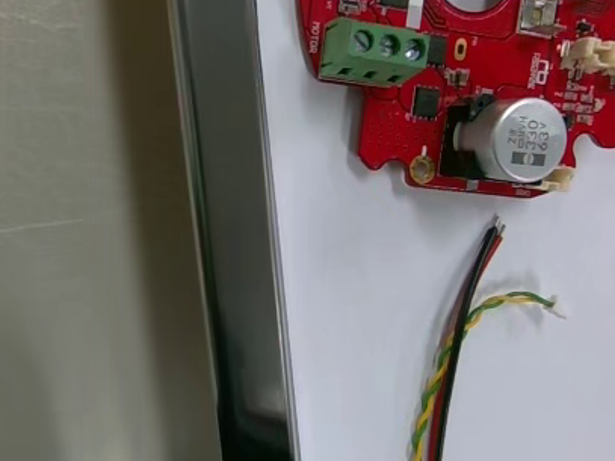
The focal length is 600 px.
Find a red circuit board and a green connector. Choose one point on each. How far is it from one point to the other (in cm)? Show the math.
Red circuit board: at (493, 53), depth ≈ 13.0 cm
Green connector: at (346, 49), depth ≈ 11.1 cm
Gap across the image ≈ 3.6 cm
Depth gap = 13.0 - 11.1 = 1.9 cm
Distance = sqrt(gap across the image^2 + depth gap^2) = sqrt(3.6^2 + 1.9^2) = 4.1 cm
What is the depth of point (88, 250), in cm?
10.8
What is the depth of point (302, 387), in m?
0.131
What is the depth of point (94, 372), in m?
0.113
